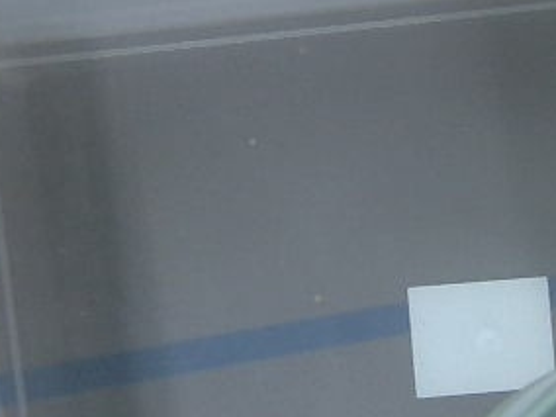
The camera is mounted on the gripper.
Relative to the camera, the point at 478,73 sits at a depth of 0.282m.
In this image, the depth of the point at 357,380 is roughly 0.283m.
The direct distance between the point at 114,139 and the point at 478,73 works out to 0.115m.
Measured from the camera, the point at 226,128 is 0.281m away.
A string stretched from the point at 143,298 to the point at 110,30 would measure 0.082m.
From the viewpoint of this photo, the point at 110,30 is 0.279m away.
From where the picture was taken, the point at 114,139 is about 0.281m away.
Measured point to point, the point at 357,380 and the point at 226,128 are 0.088m apart.
